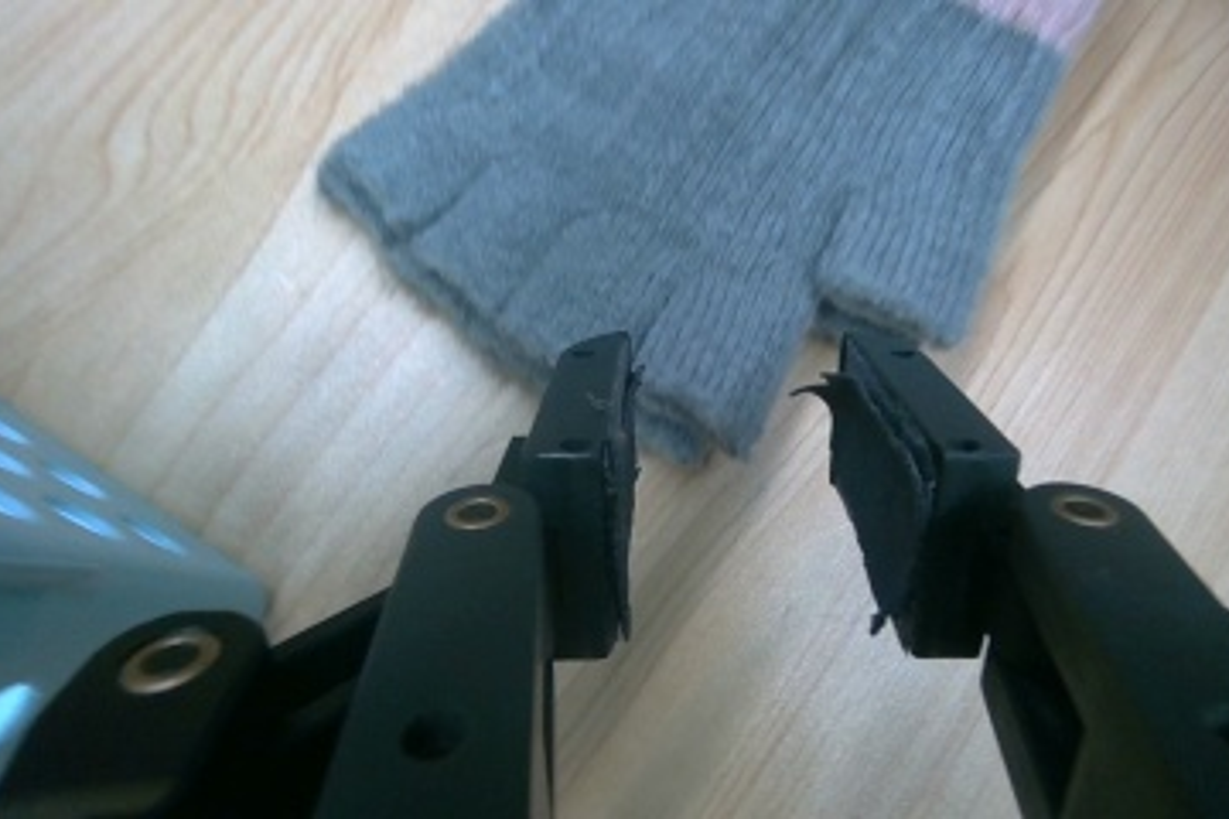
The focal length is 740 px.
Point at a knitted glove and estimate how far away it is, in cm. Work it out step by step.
Location: (708, 172)
Edges: (370, 230), (995, 230)
Size in pixels = 995 − 370 = 625 px
Actual size ≈ 12.3 cm
Distance = focal length × actual size / size in pixels = 740 × 12.3 / 625 = 14.6 cm
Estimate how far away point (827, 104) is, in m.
0.15
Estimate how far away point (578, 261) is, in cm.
14.0
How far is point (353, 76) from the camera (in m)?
0.15
